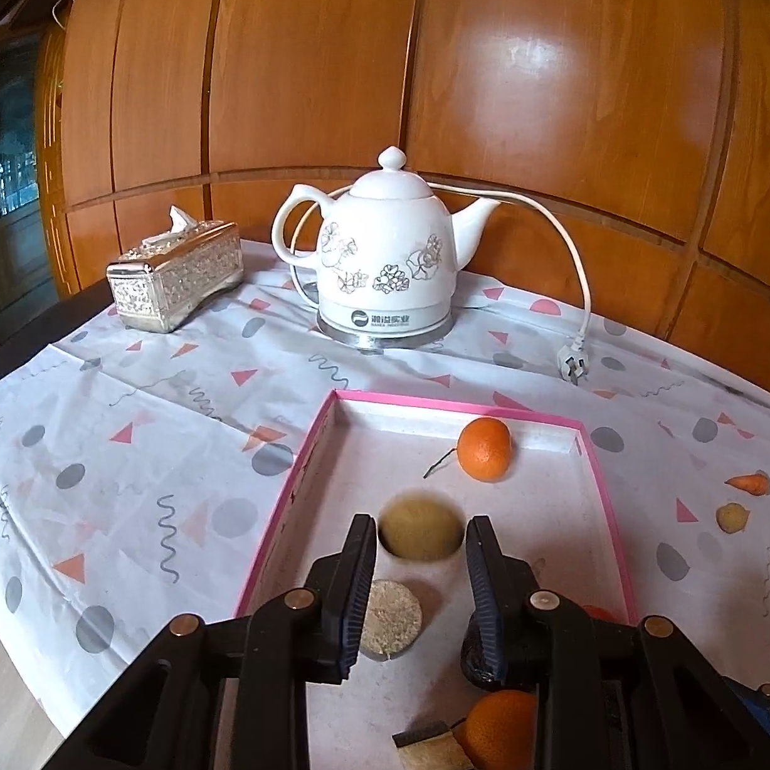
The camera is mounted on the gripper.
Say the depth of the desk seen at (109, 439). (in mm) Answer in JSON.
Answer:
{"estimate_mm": 250}
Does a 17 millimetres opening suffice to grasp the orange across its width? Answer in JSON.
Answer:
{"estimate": false}
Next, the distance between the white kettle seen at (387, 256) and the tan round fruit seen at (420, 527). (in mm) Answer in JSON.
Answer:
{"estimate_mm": 275}
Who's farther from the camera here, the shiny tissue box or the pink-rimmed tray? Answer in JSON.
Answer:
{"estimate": "shiny tissue box"}
